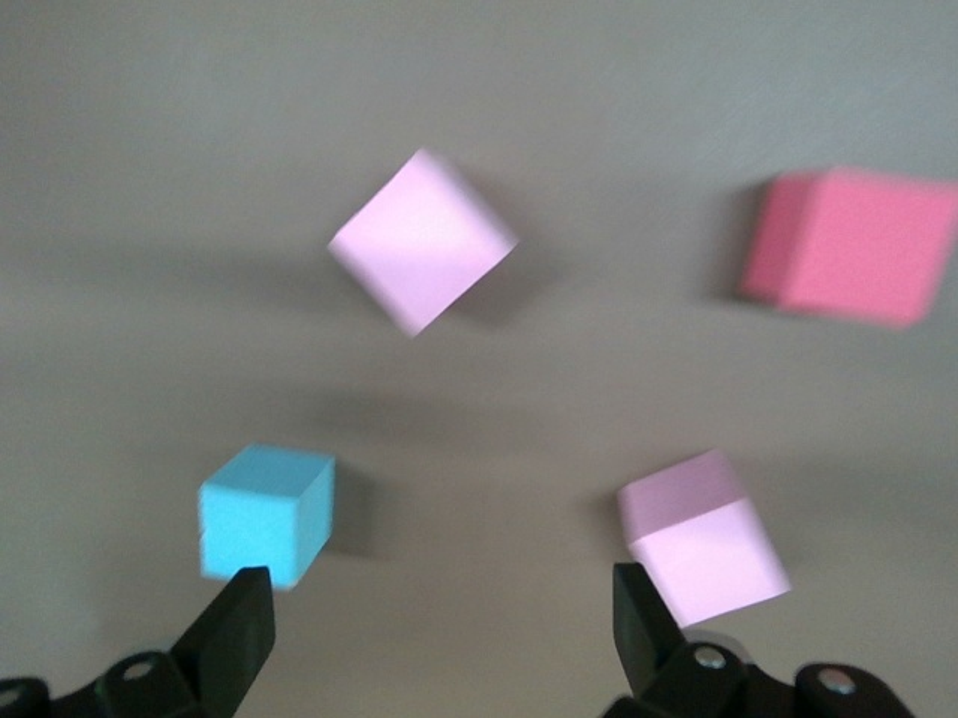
**Taking x to grow rightward, would the offset dx = x_centre - x_object for the teal cube @ (267, 501) be negative or positive?**
Positive.

**If the image is revealed gradually from the bottom up, which of the pink block @ (424, 240) or the purple block @ (696, 537) appears last?**
The pink block.

**Would a gripper starting at the left edge of the image have less or more risk of hitting the purple block @ (696, 537) than one at the right edge?**
Less.

**Taking max over x of the image's centre point and the teal cube @ (267, 501), which would be picked, the object or the centre?**
The centre.

**From the camera's view, is the claim 'the purple block @ (696, 537) is not right of the pink block @ (424, 240)' mistaken?**
Yes.

